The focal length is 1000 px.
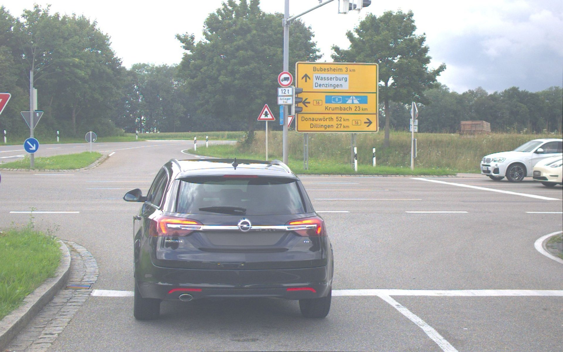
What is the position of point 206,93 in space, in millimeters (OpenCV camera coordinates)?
(-5198, -5604, 71861)

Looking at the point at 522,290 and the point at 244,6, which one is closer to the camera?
the point at 522,290

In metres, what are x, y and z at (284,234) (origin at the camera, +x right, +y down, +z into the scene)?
(0.04, 0.52, 8.43)

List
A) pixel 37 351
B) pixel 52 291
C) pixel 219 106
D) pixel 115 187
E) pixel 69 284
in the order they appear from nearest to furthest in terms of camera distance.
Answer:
pixel 37 351, pixel 52 291, pixel 69 284, pixel 115 187, pixel 219 106

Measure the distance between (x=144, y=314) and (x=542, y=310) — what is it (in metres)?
4.03

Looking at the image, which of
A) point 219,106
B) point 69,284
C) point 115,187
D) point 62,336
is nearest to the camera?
point 62,336

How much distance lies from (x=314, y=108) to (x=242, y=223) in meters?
32.1

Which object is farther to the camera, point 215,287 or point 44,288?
point 44,288

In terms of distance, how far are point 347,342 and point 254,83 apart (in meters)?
60.3

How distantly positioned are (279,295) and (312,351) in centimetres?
57

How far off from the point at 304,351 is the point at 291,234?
990 mm

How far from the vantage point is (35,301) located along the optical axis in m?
9.36

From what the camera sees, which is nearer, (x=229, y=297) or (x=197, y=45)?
(x=229, y=297)

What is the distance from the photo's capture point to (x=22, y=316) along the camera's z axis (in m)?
8.69

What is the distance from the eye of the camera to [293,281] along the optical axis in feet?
27.5

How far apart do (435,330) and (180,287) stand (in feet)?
7.53

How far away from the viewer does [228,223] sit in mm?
8355

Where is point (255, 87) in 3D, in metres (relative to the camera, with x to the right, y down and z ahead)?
(-1.62, -5.71, 68.29)

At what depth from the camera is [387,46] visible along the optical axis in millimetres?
56005

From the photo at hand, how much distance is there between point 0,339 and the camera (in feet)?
24.9

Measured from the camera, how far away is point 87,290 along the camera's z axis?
11.2 m

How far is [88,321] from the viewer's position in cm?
903

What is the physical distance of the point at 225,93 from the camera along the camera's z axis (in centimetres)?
6876
